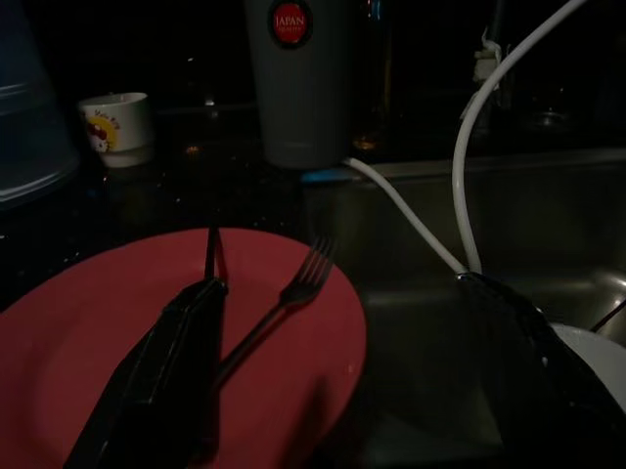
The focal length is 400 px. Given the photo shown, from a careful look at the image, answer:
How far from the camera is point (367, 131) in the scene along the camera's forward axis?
0.522 metres

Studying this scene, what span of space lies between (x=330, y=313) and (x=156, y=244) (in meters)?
0.153

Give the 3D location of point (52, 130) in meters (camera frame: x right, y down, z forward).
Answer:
(-0.318, -0.123, 0.476)

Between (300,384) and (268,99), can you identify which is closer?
(300,384)

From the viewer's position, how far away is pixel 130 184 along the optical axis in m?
0.464

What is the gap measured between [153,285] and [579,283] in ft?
1.872

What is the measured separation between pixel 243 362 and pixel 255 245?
0.336 feet

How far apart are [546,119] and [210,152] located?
1.551ft

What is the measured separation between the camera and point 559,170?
51.1 cm

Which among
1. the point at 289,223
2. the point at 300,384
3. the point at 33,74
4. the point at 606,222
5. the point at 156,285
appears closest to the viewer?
the point at 300,384

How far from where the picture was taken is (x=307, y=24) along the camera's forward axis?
391mm

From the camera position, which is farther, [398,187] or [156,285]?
[398,187]

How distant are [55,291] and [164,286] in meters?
0.067

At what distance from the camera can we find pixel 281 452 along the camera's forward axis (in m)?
0.160

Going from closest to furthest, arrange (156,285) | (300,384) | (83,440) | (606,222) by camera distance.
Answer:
(83,440), (300,384), (156,285), (606,222)

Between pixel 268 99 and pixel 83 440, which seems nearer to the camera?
pixel 83 440

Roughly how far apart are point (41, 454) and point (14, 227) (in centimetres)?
29.1

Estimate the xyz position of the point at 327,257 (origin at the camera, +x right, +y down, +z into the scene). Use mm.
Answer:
(7, 17, 268)

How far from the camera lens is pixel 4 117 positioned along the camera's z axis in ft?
1.356

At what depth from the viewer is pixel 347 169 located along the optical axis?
50.5 centimetres

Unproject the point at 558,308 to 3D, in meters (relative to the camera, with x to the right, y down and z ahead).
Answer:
(0.332, 0.104, 0.539)

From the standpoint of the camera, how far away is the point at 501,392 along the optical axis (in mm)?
81

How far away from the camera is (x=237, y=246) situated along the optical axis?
298 mm
